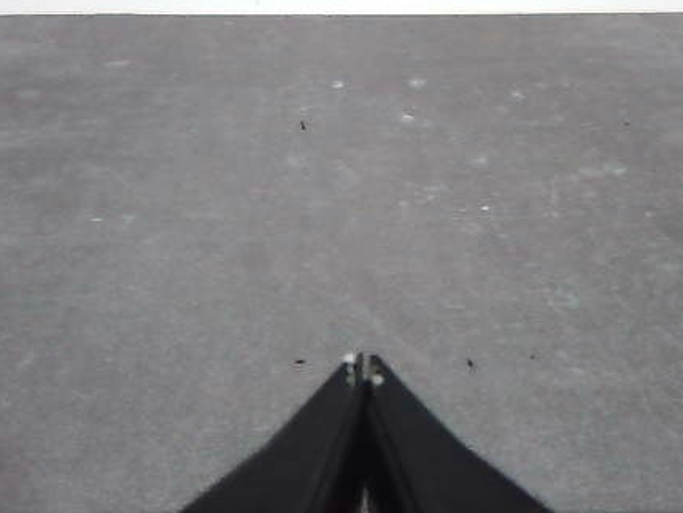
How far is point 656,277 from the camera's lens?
0.364 metres

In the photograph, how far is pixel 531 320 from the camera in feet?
1.101

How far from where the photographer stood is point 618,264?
37.2cm

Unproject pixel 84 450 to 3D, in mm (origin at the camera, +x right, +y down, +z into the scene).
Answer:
(-95, 72, 274)

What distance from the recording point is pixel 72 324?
334 mm

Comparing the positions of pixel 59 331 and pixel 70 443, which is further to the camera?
pixel 59 331

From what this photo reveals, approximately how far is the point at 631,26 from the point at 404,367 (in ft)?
1.858

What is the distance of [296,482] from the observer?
87 millimetres

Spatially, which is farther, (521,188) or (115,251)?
(521,188)

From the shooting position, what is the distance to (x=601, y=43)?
676 mm

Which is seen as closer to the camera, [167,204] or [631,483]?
[631,483]

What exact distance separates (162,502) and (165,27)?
0.556 metres

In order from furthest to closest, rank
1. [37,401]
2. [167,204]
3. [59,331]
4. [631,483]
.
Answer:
[167,204]
[59,331]
[37,401]
[631,483]

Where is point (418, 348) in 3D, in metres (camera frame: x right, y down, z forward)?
(0.034, 0.041, 0.320)

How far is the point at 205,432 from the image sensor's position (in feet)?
0.921

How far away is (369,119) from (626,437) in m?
0.315

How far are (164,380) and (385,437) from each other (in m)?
0.222

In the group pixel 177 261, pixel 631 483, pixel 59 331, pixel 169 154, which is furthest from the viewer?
pixel 169 154

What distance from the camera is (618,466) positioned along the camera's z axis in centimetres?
26.7

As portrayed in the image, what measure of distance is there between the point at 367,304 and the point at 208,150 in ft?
0.634

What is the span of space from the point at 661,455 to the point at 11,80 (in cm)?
54.2

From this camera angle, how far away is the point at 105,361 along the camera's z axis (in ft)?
1.030

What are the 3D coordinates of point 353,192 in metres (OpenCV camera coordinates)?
(0.007, -0.039, 0.435)
